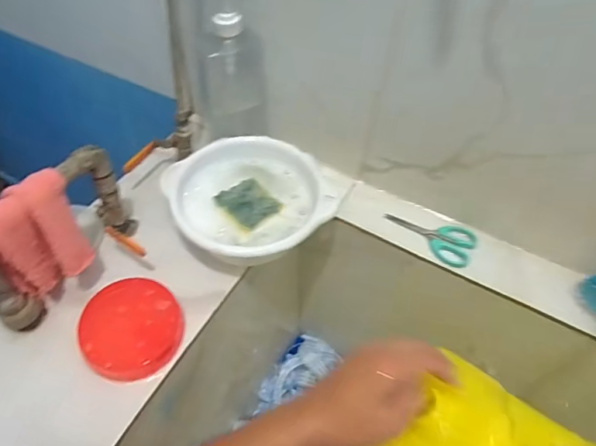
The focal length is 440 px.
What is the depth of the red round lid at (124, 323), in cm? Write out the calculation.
Edges: (77, 329), (185, 329)
Physical size parallel to the image plane: about 12.9 cm
Size in the image = 185 - 77 = 108 px
Depth = focal length * physical size / size in the image = 440 * 12.9 / 108 = 52.6 cm
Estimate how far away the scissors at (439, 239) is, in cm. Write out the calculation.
Edges: (384, 216), (470, 254)
Physical size parallel to the image plane: about 13.4 cm
Size in the image = sqrt((470 - 384)^2 + (254 - 216)^2) = 94 px
Depth = focal length * physical size / size in the image = 440 * 13.4 / 94 = 62.7 cm
